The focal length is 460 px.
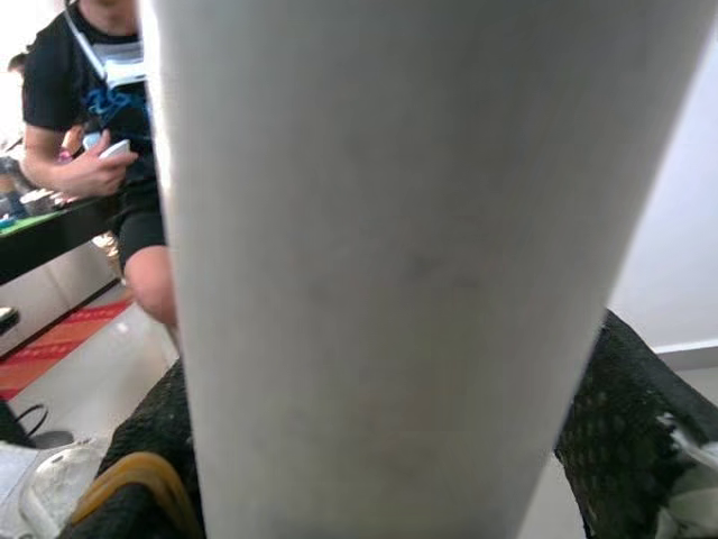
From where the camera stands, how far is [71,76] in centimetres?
93.2

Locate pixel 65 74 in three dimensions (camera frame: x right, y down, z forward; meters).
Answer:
(-0.611, -0.389, 0.929)

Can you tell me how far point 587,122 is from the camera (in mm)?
41

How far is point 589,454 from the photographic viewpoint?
0.066 metres

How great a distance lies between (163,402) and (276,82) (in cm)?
4.8

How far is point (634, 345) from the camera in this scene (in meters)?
0.067

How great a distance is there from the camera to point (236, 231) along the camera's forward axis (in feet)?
0.213

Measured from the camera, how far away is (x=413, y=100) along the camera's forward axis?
3.9 centimetres

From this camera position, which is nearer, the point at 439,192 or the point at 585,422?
the point at 439,192

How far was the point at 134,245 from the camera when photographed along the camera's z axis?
0.938m

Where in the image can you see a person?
(107, 145)

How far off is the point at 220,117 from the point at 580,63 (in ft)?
0.145

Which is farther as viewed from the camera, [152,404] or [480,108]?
[152,404]

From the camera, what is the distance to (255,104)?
0.139ft

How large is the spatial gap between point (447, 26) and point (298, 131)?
16 mm

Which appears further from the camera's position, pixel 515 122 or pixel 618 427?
pixel 618 427

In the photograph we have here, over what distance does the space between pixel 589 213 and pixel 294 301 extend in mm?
31

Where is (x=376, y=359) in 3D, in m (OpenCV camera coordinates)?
(0.002, 0.010, 0.048)
